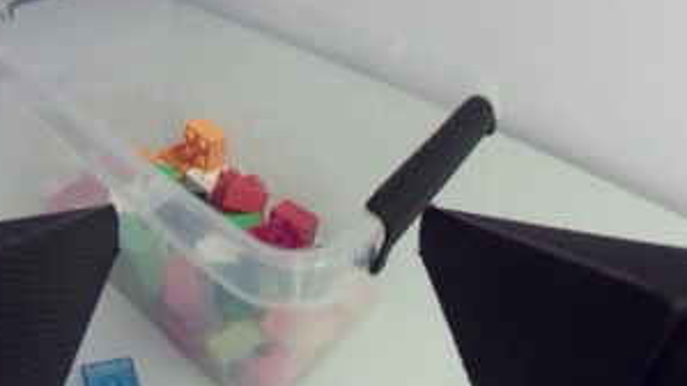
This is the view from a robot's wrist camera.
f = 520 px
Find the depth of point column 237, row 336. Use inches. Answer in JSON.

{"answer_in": 9.2}

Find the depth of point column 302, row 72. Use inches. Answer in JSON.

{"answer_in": 13.5}

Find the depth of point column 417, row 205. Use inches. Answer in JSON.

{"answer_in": 7.5}

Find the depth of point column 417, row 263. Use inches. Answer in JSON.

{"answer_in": 16.0}

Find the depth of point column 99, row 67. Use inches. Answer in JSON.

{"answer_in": 14.0}

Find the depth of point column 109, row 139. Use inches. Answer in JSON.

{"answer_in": 7.5}

